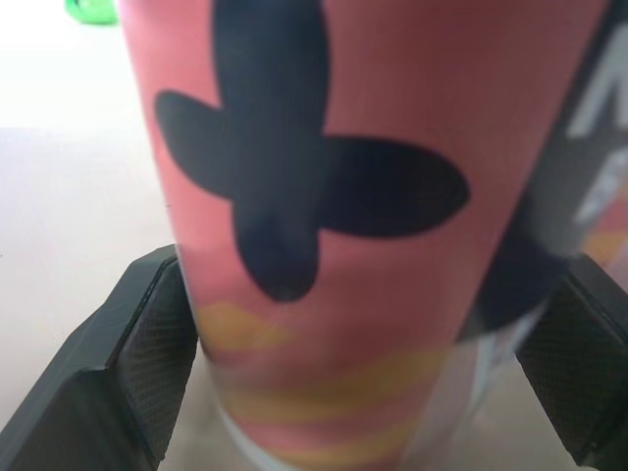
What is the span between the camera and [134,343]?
0.193 feet

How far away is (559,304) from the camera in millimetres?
67

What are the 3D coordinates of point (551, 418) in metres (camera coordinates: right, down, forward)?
(0.043, 0.034, 0.069)

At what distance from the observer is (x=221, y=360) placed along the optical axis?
0.203ft

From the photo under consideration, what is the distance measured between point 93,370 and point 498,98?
0.206 feet

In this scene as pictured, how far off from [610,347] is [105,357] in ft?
0.245

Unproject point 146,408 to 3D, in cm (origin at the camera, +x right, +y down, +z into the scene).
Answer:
(-2.7, 2.9, 6.1)

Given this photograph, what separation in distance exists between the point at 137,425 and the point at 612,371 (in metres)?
0.073

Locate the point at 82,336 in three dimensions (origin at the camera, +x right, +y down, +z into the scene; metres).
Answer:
(-0.036, 0.016, 0.059)

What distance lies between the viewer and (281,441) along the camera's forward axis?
67mm

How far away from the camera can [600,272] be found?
0.066 m

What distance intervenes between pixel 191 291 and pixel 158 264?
0.014 m

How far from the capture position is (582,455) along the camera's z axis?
63 millimetres

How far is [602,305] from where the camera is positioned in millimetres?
60

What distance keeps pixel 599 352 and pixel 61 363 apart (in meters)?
0.081

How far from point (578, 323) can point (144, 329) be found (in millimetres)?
71

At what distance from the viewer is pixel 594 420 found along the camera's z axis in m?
0.060

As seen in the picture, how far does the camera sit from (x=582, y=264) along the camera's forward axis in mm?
67
